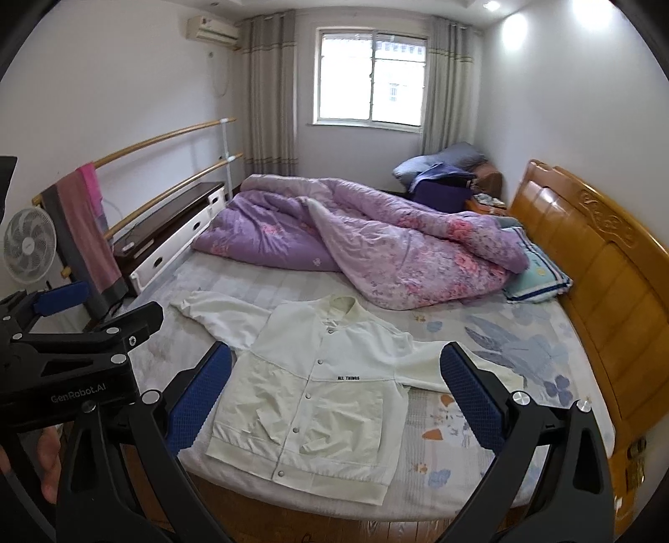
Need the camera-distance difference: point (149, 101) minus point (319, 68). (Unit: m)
-1.11 m
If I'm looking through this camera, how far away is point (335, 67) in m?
2.56 m
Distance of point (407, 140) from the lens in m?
2.89 m
